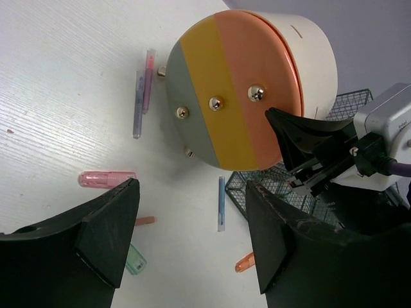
How far across, left or right, is the blue pen at (221, 202) from the jaws?
right by 4.9 cm
I need the approach-axis distance from the fingertips to the blue pen at (221, 202).
19.1 cm
